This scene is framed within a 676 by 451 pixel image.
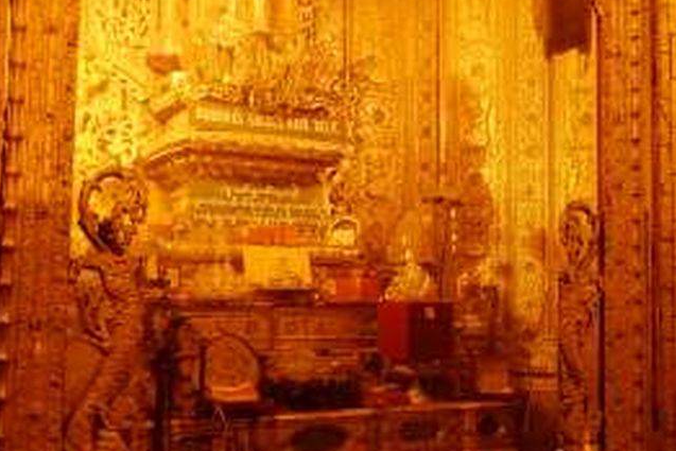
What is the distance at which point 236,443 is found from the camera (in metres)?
5.99

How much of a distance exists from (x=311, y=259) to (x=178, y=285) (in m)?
1.13

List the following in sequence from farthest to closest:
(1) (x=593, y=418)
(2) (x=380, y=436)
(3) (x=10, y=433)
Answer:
(2) (x=380, y=436) > (1) (x=593, y=418) > (3) (x=10, y=433)

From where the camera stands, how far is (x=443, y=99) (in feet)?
29.8

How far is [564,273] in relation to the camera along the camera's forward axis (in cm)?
469

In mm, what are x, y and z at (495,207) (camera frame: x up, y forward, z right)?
(159, 8922, 1387)

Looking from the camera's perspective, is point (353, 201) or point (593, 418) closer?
point (593, 418)

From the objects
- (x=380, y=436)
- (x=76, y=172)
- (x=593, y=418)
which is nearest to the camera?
(x=593, y=418)

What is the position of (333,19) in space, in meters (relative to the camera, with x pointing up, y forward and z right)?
(1.83, 8.99, -0.04)

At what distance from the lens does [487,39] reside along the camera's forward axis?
910 cm

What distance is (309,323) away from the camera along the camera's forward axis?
24.0ft

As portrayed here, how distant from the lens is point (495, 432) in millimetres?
6979

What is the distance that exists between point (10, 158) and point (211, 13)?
5.41 meters

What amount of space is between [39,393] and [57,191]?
68 centimetres

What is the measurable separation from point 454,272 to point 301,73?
2183 mm

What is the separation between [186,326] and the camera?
18.1 feet

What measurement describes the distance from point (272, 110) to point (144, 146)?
3.64 feet

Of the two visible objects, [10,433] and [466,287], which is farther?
[466,287]

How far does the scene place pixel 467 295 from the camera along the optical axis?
8.67 metres

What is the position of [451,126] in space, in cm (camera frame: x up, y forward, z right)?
(89, 909, 102)

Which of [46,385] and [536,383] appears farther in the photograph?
[536,383]

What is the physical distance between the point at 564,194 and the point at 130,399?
4.87 meters

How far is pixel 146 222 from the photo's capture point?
800 centimetres
